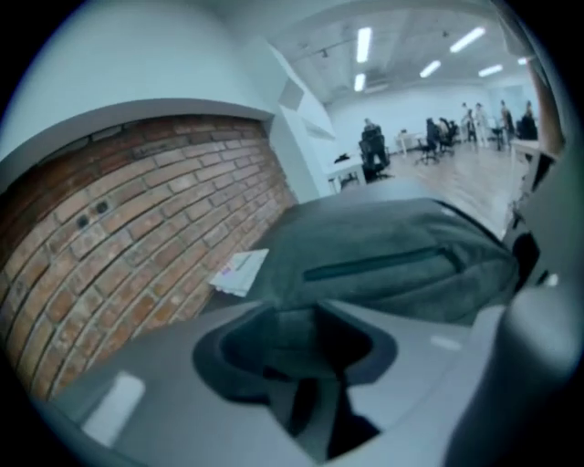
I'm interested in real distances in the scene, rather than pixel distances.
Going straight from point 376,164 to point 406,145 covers 297cm.
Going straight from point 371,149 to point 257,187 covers 241cm.
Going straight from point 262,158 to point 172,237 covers 71cm.
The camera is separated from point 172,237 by 36cm.
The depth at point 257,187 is 74cm.
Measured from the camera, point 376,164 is 219cm away.
